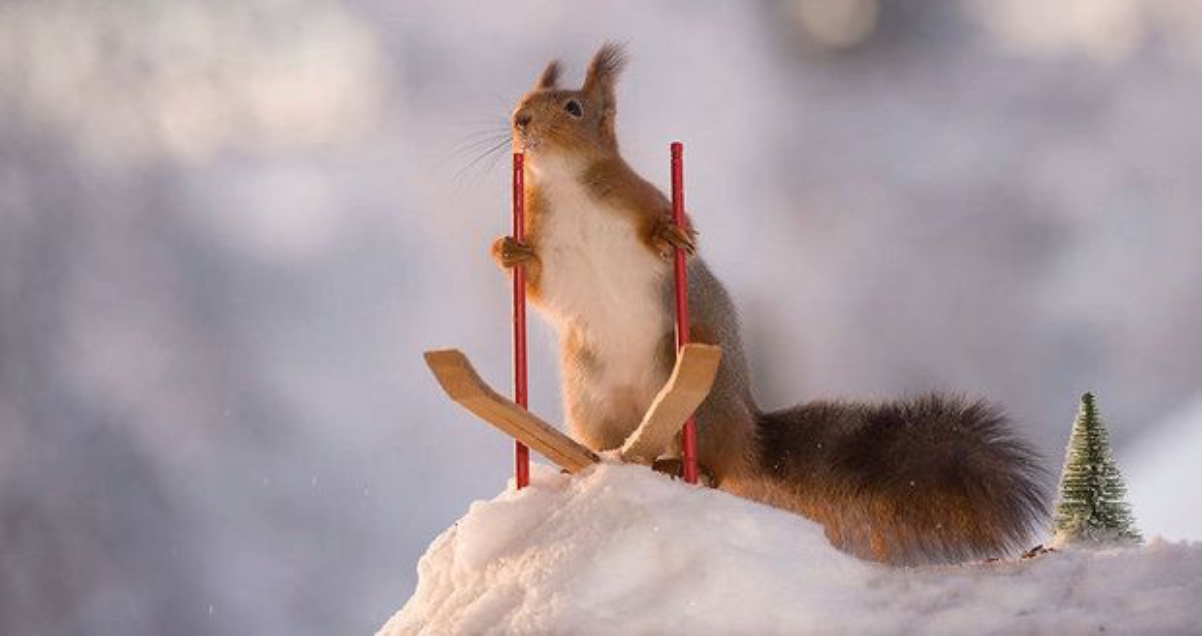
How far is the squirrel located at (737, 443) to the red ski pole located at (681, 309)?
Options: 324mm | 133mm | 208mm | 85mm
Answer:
85mm
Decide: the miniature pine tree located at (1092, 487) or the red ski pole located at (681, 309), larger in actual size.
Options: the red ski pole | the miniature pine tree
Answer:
the red ski pole
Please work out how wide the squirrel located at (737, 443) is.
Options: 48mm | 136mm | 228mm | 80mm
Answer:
80mm
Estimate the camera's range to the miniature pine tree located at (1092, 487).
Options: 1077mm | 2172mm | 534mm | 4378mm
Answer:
1077mm
